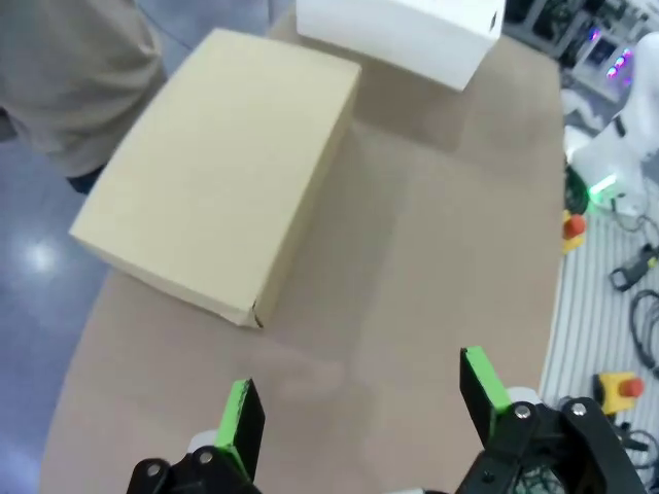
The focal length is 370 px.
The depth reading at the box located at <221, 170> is 36.0cm.
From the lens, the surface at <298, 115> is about 39.4cm away.
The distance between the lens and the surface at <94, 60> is 40.0cm.
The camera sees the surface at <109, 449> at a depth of 36.3cm.
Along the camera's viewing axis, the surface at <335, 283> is 46.3cm out.
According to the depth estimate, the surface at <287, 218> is 35.3cm from the camera.
